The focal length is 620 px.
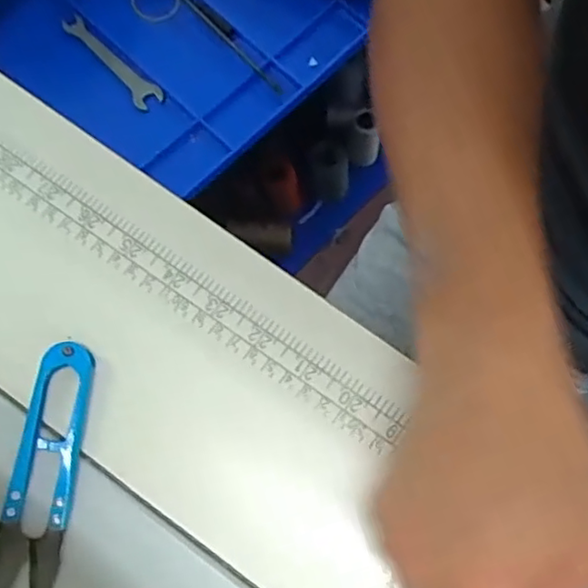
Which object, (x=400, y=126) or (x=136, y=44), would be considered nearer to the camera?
(x=400, y=126)

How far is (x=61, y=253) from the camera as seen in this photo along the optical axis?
0.310m

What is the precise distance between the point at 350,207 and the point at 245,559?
86.1cm

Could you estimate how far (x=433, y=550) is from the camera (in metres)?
0.191

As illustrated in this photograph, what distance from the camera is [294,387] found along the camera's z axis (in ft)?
0.923

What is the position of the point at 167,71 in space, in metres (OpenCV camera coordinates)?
(-0.123, -0.218, 0.633)

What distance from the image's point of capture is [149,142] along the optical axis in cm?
61.3

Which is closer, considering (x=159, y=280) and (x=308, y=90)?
(x=159, y=280)

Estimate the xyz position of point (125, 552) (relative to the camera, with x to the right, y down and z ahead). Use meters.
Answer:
(-0.072, 0.112, 0.266)

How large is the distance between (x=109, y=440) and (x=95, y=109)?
437mm

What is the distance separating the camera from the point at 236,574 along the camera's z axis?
262 mm

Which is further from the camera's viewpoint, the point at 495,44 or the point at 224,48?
the point at 224,48

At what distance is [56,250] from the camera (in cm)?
31.0

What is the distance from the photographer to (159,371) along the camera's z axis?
291mm

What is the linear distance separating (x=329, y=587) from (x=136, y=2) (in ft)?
2.012

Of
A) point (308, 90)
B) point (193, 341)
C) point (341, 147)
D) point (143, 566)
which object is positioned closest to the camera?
point (143, 566)

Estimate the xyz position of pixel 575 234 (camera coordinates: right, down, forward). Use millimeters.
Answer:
(167, -35, 358)

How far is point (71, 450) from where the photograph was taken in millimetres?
279

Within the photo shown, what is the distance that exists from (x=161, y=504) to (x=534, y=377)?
0.170 m

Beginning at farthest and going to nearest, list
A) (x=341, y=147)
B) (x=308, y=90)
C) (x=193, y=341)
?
(x=341, y=147)
(x=308, y=90)
(x=193, y=341)

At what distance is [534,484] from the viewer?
0.189 metres

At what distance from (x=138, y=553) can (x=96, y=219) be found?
15.7 centimetres

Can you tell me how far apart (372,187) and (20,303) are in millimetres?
851
